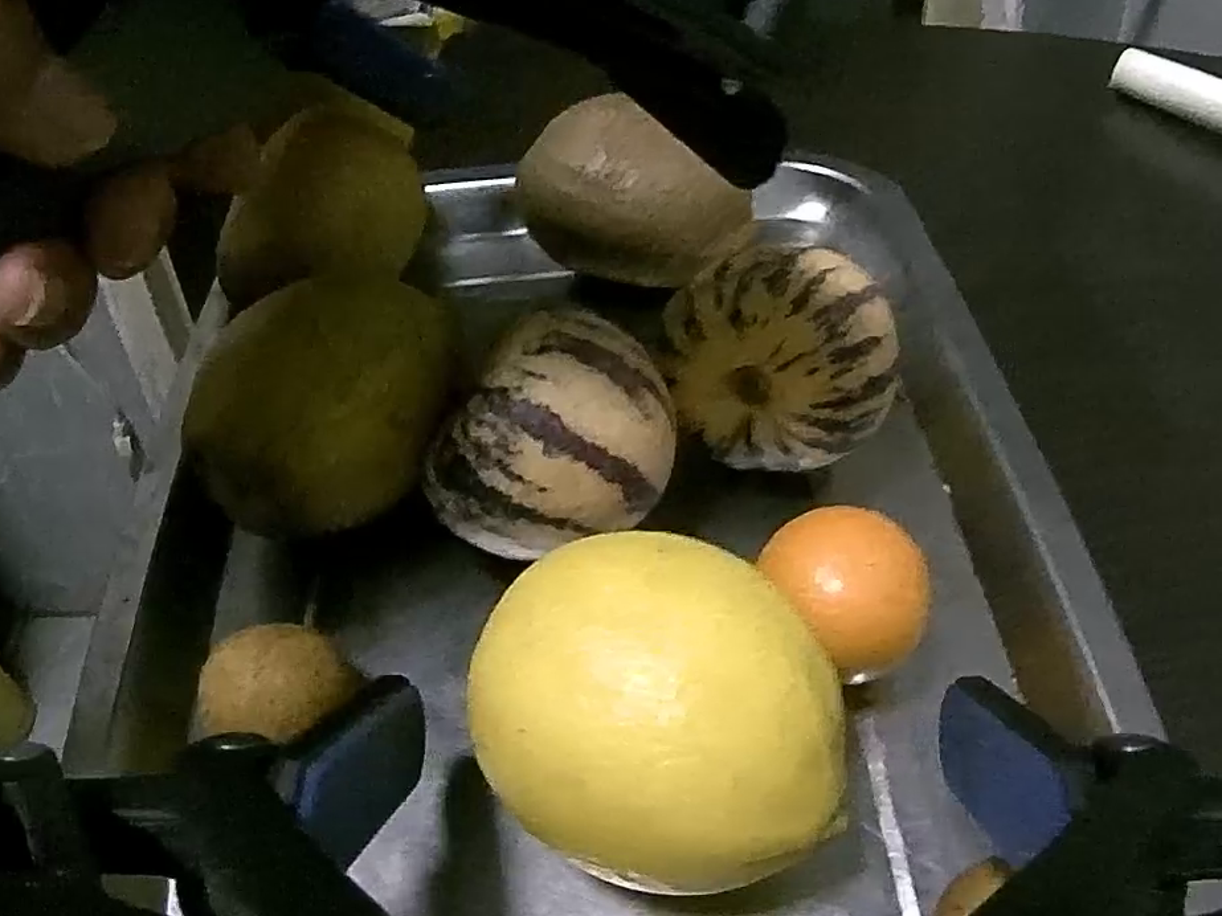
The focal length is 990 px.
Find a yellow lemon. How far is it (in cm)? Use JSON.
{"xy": [659, 715], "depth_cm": 12.8}
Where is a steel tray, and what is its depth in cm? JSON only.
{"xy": [1017, 457], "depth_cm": 21.3}
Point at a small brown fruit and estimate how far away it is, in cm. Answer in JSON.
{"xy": [272, 685], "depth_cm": 15.9}
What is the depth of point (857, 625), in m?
0.167
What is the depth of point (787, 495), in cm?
22.4
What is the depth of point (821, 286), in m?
0.198
